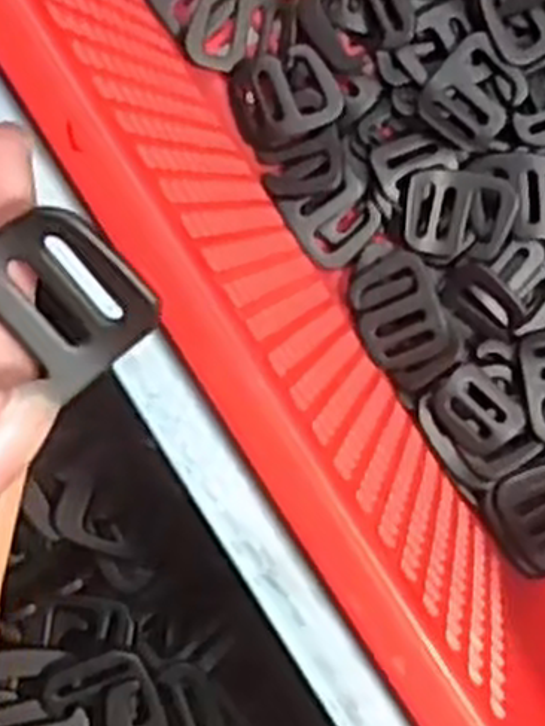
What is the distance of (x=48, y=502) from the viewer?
325 millimetres

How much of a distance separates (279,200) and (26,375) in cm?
18.5

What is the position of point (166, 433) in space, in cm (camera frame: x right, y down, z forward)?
(-2.2, 1.4, 23.6)

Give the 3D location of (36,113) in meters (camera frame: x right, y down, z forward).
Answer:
(-0.046, -0.049, 0.224)

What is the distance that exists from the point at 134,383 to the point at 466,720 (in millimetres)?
95

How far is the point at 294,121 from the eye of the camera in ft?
1.11

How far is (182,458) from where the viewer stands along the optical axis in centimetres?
23.6

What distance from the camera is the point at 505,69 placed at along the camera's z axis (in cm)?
32.6

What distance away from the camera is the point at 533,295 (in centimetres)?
34.1

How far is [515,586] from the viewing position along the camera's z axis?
0.34 meters

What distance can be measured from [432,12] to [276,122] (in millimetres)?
57

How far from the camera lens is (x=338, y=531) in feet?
0.74

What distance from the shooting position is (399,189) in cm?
33.3

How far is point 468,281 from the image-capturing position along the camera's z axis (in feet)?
1.09

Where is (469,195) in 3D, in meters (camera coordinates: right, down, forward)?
(0.059, -0.050, 0.333)

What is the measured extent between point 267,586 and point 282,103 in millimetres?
160

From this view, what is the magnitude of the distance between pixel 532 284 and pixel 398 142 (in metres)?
0.06
